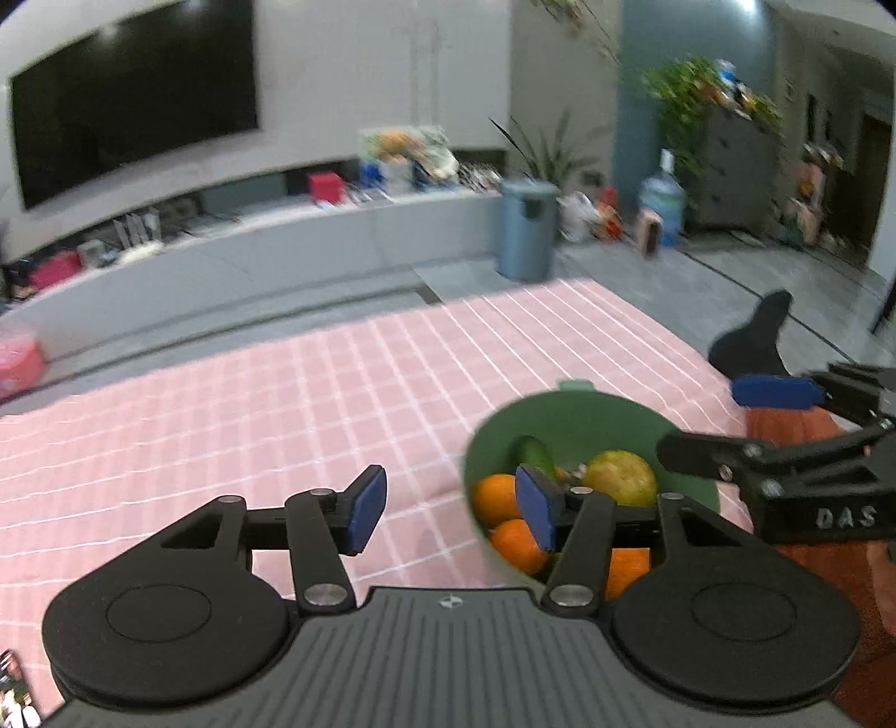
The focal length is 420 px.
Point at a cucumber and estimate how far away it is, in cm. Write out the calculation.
Position in the image: (530, 451)
Endpoints: (511, 449), (552, 461)
Size in the image = √((552 − 511)² + (461 − 449)²) = 43 px
Real size ≈ 3.6 cm
Depth = focal length × real size ÷ size in the image = 420 × 3.6 ÷ 43 = 35.2 cm
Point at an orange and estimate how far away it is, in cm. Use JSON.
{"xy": [511, 539], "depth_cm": 25.6}
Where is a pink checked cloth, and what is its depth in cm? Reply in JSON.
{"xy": [275, 420], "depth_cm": 43.7}
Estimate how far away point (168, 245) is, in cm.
136.9
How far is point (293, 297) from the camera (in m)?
1.613
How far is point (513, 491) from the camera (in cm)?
28.4
